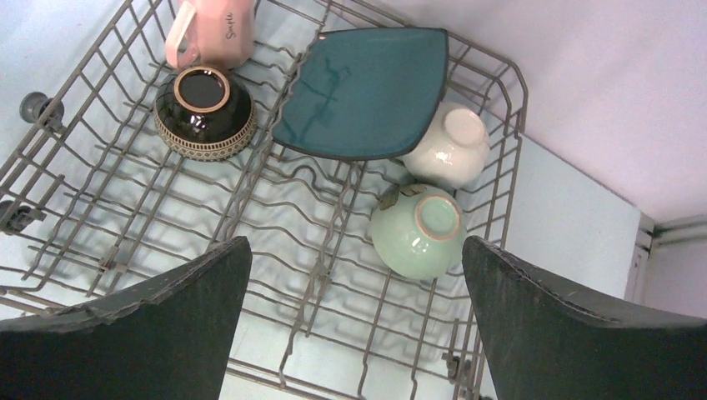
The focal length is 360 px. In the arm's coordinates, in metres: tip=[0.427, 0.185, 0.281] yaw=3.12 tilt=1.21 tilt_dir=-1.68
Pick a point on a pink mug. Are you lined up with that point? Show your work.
Pink mug: at (212, 21)
Where the gripper would land if it went straight down: (301, 290)
Gap right in the image ~ -0.113 m
Gap up in the image ~ 0.269 m
Image right, in the arm's axes = (cos(yaw), sin(yaw)) = (cos(3.12), sin(3.12)) = (-1.000, 0.022)
Image up, in the arm's axes = (-sin(yaw), cos(yaw)) = (-0.022, -1.000)
Move = gap right * image right + gap up * image up = -0.113 * (-1.000, 0.022) + 0.269 * (-0.022, -1.000) = (0.107, -0.271) m
Target = tip + move = (0.427, 0.185) + (0.107, -0.271) = (0.534, -0.086) m
Distance to move = sqrt(0.107**2 + (-0.271)**2) = 0.291 m
Lined up (within 0.02 m)? 0.291 >= 0.02, so no
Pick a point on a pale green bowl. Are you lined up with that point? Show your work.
Pale green bowl: at (418, 231)
Where the gripper would land if it went straight down: (301, 290)
Gap right in the image ~ 0.118 m
Gap up in the image ~ 0.060 m
Image right, in the arm's axes = (cos(yaw), sin(yaw)) = (cos(3.12), sin(3.12)) = (-1.000, 0.022)
Image up, in the arm's axes = (-sin(yaw), cos(yaw)) = (-0.022, -1.000)
Move = gap right * image right + gap up * image up = 0.118 * (-1.000, 0.022) + 0.060 * (-0.022, -1.000) = (-0.119, -0.057) m
Target = tip + move = (0.427, 0.185) + (-0.119, -0.057) = (0.308, 0.128) m
Distance to move = sqrt((-0.119)**2 + (-0.057)**2) = 0.132 m
Lined up (within 0.02 m)? 0.132 >= 0.02, so no
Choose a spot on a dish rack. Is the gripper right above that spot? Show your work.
Dish rack: at (116, 208)
Where the gripper would land if it went straight down: (301, 290)
Gap right in the image ~ -0.200 m
Gap up in the image ~ 0.082 m
Image right, in the arm's axes = (cos(yaw), sin(yaw)) = (cos(3.12), sin(3.12)) = (-1.000, 0.022)
Image up, in the arm's axes = (-sin(yaw), cos(yaw)) = (-0.022, -1.000)
Move = gap right * image right + gap up * image up = -0.200 * (-1.000, 0.022) + 0.082 * (-0.022, -1.000) = (0.198, -0.086) m
Target = tip + move = (0.427, 0.185) + (0.198, -0.086) = (0.625, 0.099) m
Distance to move = sqrt(0.198**2 + (-0.086)**2) = 0.216 m
Lined up (within 0.02 m)? 0.216 >= 0.02, so no
